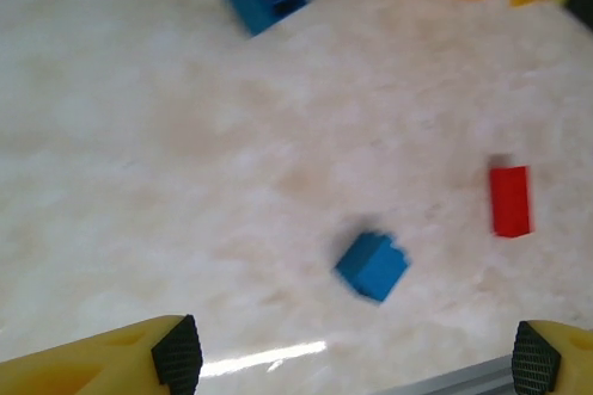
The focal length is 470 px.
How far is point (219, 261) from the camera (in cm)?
29.9
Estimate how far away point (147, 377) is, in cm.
7.2
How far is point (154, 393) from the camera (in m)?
0.075
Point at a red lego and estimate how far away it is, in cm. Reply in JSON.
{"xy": [509, 199], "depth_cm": 42.5}
